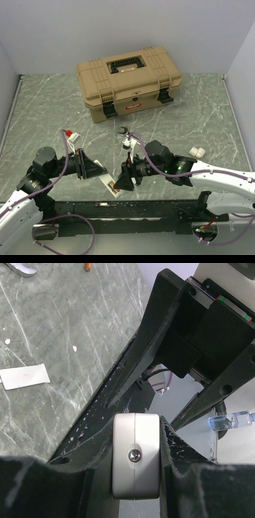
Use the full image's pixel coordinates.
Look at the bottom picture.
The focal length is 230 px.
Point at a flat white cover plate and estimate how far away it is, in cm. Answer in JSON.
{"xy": [24, 375], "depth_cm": 27.8}
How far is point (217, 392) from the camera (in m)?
0.181
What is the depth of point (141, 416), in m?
0.097
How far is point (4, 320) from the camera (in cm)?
27.5
